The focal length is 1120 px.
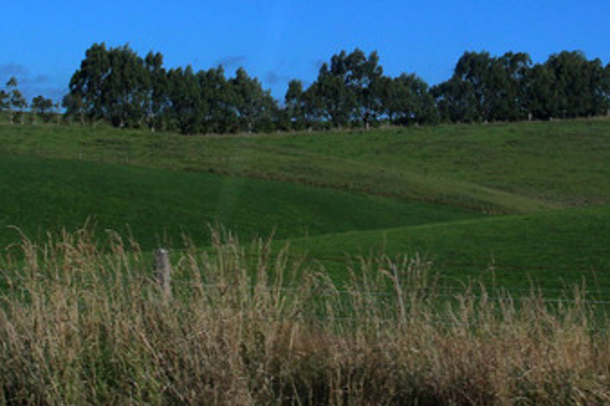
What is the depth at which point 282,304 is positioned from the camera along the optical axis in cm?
752

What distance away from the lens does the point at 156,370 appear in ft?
22.6

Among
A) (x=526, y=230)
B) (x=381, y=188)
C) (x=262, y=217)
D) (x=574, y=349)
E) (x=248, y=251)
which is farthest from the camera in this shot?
(x=381, y=188)

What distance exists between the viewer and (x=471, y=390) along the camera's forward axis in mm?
6561

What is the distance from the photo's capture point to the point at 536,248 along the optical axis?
86.8 feet

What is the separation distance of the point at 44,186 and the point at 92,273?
1687 inches

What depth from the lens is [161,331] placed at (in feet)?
23.7

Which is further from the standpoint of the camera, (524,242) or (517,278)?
(524,242)

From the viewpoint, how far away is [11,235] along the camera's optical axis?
37382 mm

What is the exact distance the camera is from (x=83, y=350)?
711cm

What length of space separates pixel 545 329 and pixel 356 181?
5732 cm

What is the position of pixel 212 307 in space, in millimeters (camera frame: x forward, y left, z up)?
(7229, 595, -666)

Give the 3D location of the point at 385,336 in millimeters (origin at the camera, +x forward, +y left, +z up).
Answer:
(6963, -496, -818)

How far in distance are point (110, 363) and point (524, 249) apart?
65.8 feet

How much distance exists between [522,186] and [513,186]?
660 mm

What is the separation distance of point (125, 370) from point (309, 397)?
1.15 m

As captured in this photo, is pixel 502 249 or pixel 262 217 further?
pixel 262 217

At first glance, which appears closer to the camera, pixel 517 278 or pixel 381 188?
pixel 517 278

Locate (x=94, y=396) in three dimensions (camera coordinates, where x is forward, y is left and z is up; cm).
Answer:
(680, 126, -115)

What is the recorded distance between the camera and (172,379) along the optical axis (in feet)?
22.8

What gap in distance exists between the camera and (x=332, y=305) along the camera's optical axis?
795 centimetres

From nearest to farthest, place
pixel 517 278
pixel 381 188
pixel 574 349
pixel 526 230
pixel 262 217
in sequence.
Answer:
pixel 574 349, pixel 517 278, pixel 526 230, pixel 262 217, pixel 381 188

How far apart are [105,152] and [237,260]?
66084 mm
